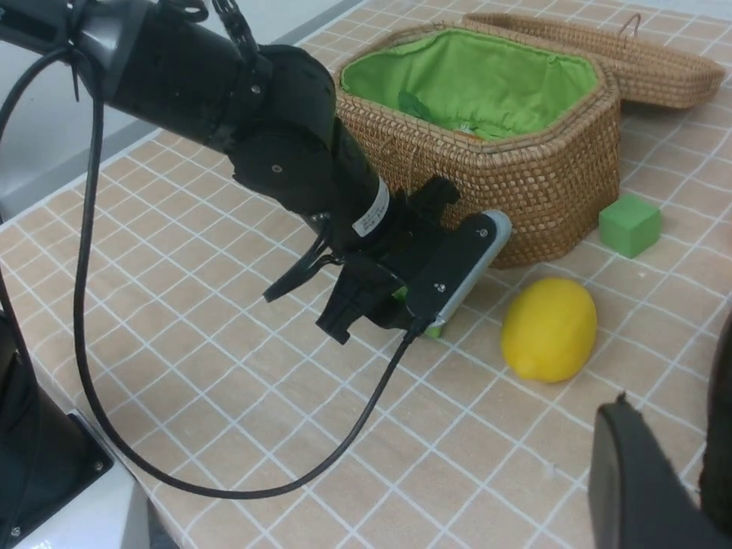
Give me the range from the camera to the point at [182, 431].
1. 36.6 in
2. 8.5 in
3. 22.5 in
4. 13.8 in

3. 22.5 in

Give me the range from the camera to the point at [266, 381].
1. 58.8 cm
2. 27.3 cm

1. 58.8 cm

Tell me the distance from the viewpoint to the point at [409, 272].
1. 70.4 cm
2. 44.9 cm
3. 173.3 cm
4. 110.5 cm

2. 44.9 cm

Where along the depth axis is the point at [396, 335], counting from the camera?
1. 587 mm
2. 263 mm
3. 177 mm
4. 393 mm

1. 587 mm

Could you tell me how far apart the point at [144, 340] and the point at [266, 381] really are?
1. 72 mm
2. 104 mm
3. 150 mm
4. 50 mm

3. 150 mm

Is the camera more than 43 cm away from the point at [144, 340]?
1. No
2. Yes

2. Yes

